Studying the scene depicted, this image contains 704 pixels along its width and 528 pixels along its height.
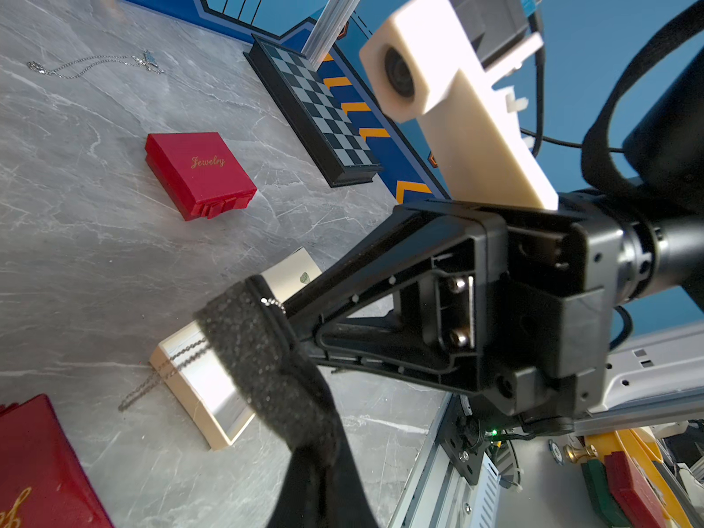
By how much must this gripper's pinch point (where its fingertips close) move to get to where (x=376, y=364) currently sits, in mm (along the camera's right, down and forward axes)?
(19, -9, 31)

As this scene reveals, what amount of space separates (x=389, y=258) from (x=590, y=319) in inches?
2.65

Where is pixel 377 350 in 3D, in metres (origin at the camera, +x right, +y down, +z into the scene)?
(0.010, 0.034, 0.128)

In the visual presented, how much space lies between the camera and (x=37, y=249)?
199mm

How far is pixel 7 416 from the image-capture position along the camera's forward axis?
0.441ft

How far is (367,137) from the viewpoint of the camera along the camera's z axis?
2.502 feet

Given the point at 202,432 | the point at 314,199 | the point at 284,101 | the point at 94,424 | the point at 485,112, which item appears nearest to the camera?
the point at 485,112

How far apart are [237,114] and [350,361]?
453 mm

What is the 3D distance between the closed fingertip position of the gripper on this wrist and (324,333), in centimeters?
3.5

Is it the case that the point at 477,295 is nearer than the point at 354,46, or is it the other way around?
the point at 477,295

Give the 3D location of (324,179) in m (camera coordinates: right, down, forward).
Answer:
(-0.052, -0.143, 0.528)

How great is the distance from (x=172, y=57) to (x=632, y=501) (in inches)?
38.73

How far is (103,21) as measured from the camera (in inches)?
13.83

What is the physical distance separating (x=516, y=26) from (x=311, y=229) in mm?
350

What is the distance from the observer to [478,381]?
0.412 feet

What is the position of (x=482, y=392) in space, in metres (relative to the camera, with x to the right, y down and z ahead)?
(0.052, 0.049, 0.127)

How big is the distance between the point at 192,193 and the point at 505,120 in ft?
0.88

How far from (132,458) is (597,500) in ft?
2.43

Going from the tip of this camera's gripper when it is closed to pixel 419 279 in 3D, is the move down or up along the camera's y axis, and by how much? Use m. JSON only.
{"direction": "up", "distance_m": 0.043}

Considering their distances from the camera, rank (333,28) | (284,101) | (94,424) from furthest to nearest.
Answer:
(333,28) → (284,101) → (94,424)

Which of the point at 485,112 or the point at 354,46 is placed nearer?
the point at 485,112

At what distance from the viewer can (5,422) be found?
0.437 feet

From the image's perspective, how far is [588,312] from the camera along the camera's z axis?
0.341 feet

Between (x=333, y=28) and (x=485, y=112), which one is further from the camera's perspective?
(x=333, y=28)

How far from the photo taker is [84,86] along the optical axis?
28.9 centimetres

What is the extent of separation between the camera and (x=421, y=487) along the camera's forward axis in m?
0.35

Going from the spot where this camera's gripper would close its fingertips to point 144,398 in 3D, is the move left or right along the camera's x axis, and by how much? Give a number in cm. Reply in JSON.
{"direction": "left", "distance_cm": 14.4}
